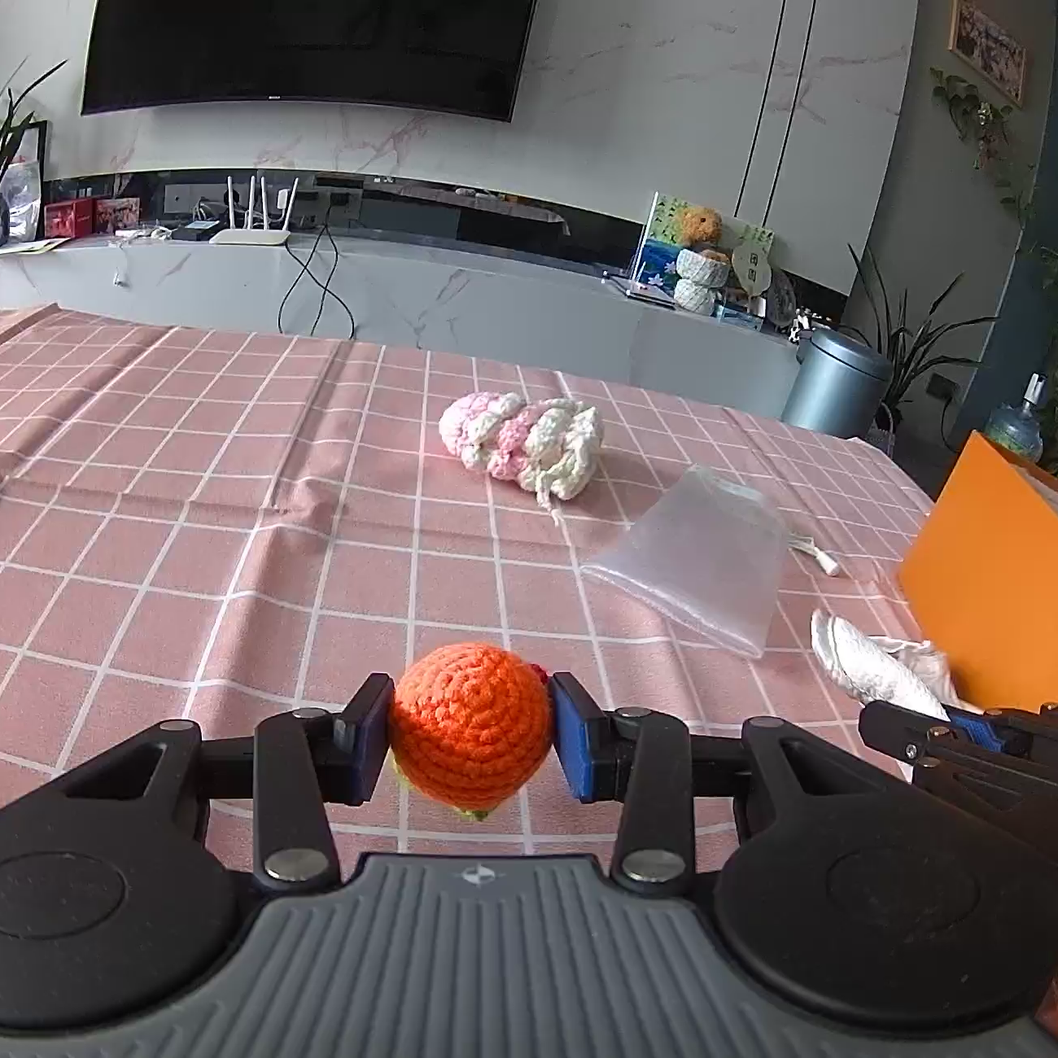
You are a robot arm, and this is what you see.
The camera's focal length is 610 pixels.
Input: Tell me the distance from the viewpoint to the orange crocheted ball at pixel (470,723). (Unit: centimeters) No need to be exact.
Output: 12 centimeters
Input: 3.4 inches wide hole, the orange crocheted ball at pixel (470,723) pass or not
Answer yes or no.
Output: Yes
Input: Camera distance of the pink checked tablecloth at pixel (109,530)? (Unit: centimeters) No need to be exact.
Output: 25 centimeters
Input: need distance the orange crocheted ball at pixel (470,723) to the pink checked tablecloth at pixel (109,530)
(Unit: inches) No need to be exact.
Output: 9 inches
